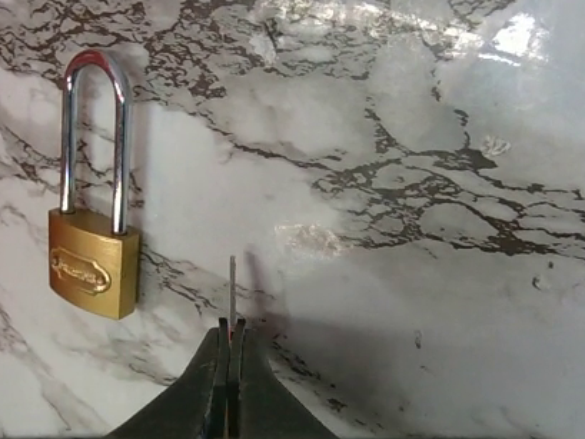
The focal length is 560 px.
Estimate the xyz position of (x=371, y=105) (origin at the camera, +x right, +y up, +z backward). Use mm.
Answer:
(17, 24, -123)

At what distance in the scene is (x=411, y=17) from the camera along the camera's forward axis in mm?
116

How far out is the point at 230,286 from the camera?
15.0 cm

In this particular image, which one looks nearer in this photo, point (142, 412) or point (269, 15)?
point (142, 412)

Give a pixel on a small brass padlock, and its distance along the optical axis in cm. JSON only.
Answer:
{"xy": [95, 259], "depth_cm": 15.7}

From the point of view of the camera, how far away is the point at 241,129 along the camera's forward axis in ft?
0.46

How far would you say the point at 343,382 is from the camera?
0.14m

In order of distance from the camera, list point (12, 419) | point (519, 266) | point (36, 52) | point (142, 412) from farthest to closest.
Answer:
point (12, 419)
point (36, 52)
point (519, 266)
point (142, 412)

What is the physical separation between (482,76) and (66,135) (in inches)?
4.39

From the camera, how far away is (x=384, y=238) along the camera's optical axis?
129mm

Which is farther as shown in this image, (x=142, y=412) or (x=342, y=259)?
(x=342, y=259)

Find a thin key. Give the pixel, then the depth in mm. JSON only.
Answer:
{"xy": [232, 286], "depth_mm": 150}

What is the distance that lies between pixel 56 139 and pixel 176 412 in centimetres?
11.2

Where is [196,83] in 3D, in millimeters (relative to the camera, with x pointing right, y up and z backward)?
(-24, 34, -142)

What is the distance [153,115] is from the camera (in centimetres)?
15.0

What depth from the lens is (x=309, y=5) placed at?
0.12 m

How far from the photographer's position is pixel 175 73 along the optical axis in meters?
0.14

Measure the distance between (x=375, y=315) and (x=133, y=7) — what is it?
0.322ft

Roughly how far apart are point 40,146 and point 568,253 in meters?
0.15
